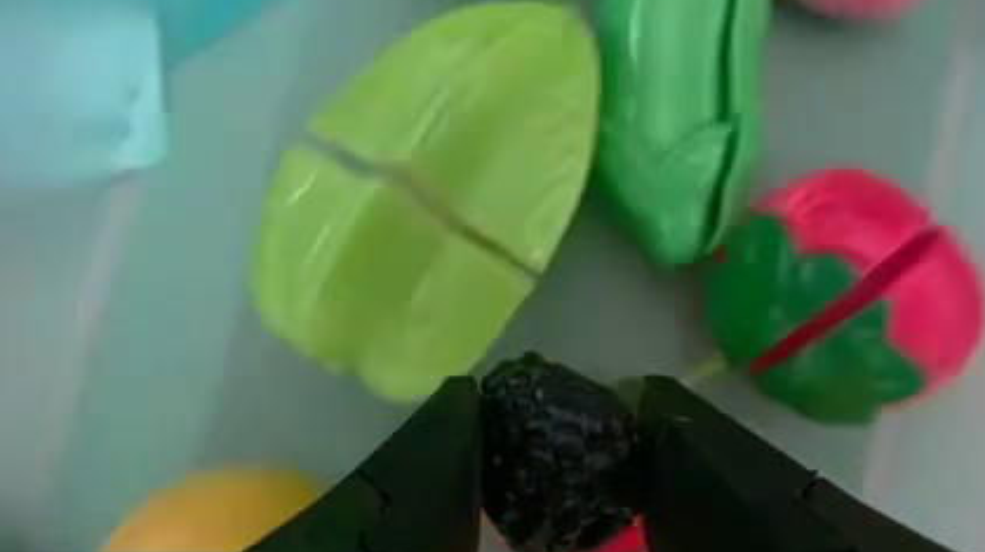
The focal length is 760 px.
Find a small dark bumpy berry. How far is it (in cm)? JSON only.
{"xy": [558, 421], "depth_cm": 9.5}
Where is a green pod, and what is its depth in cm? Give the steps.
Position in the image: (687, 1)
Edge pixels: (602, 45), (763, 60)
Size in pixels = sqrt((763 - 602)^2 + (60 - 45)^2) = 162 px
Actual size: about 2.9 cm
Depth = focal length * actual size / size in pixels = 760 * 2.9 / 162 = 13.6 cm
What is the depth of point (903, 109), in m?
0.162
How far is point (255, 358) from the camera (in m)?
0.161
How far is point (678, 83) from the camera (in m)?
0.136
